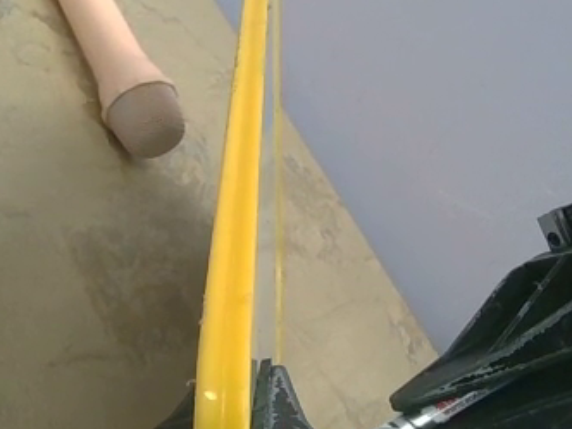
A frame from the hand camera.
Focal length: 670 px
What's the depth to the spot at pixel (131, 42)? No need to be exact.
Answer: 44 centimeters.
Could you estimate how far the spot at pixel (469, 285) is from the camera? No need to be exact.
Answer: 69 centimeters.
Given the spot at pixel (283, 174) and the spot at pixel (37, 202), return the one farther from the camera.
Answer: The spot at pixel (283, 174).
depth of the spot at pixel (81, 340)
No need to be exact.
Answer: 32 centimeters.
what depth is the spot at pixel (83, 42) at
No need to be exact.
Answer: 44 centimeters.
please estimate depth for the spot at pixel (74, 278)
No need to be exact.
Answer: 34 centimeters.
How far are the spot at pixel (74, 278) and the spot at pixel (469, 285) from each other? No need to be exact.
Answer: 47 centimeters.
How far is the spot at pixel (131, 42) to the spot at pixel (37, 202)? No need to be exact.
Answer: 14 centimeters.
